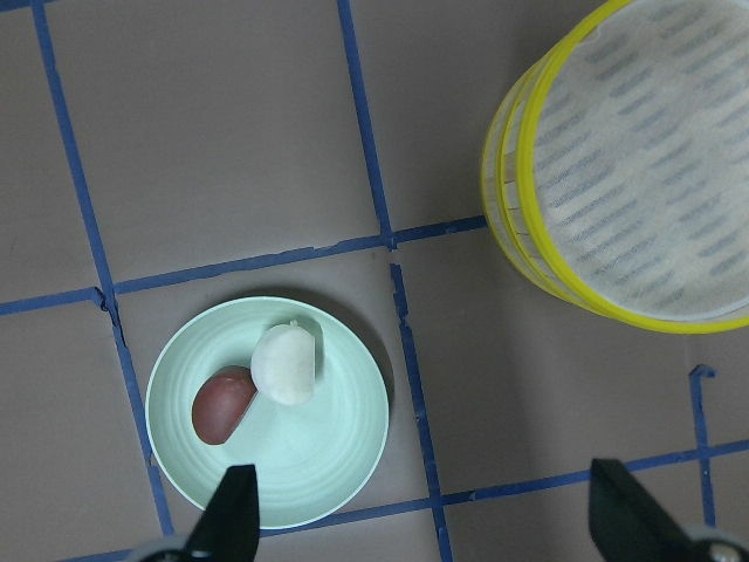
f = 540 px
Q1. Could you tell me how far to the left or right the plate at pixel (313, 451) is from the fingers?
A. 7.2 centimetres to the right
B. 7.2 centimetres to the left
A1. B

Q2. how far do the fingers have to go forward to get to the plate
A. 51.7 centimetres
B. 30.4 centimetres
A2. B

